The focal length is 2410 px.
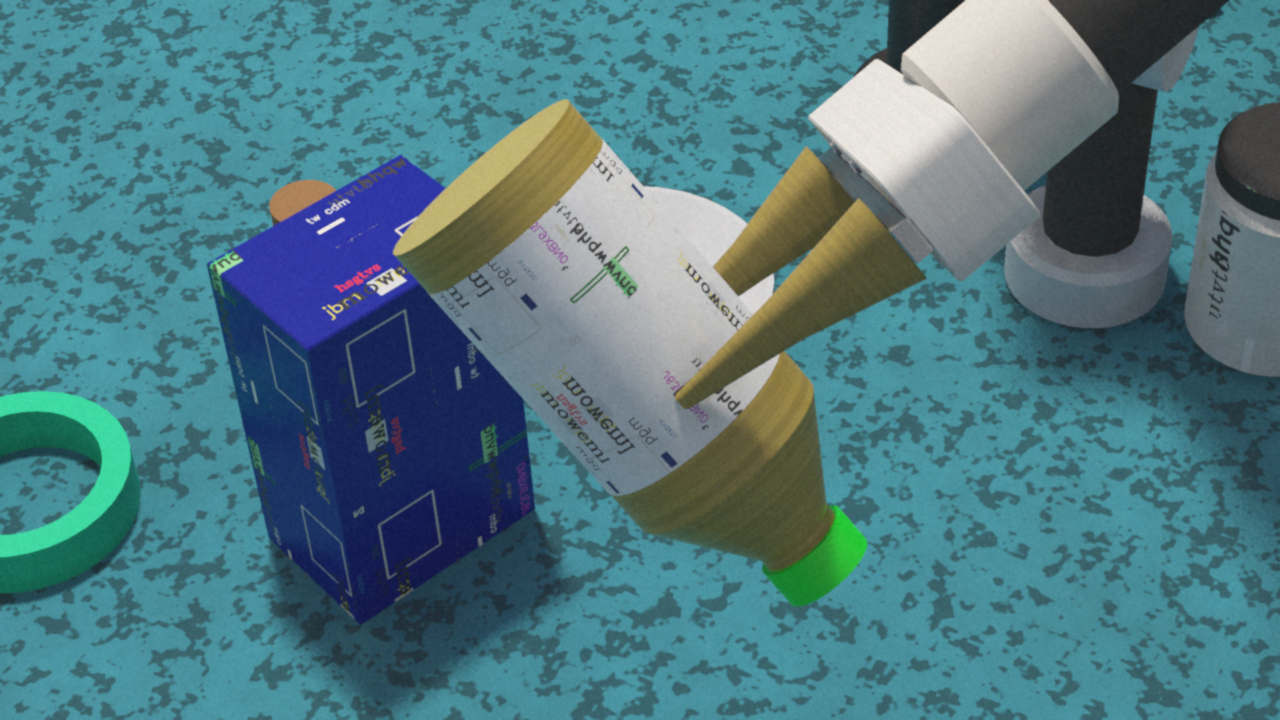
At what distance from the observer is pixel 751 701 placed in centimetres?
100.4

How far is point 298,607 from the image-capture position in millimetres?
1051

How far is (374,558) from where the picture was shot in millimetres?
1023

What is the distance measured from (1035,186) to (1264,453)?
0.207m

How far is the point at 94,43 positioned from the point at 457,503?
451 millimetres

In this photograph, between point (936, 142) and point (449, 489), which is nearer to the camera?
point (936, 142)

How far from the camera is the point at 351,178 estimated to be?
1.258 meters

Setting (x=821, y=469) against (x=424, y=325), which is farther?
(x=424, y=325)

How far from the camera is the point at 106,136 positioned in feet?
4.237

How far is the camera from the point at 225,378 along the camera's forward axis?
45.48 inches

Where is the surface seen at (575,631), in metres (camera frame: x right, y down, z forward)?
(-0.028, 0.116, 1.035)

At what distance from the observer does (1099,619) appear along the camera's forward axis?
1027 millimetres

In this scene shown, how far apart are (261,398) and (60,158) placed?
0.346 m

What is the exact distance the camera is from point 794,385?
696mm

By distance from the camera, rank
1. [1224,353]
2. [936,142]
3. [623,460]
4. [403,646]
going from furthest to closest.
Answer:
[1224,353] → [403,646] → [623,460] → [936,142]

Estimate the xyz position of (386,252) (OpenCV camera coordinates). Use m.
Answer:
(-0.101, -0.043, 0.963)

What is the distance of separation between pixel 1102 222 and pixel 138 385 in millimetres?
462

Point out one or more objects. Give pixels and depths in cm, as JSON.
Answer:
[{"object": "bottle", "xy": [624, 346], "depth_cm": 67.0}]
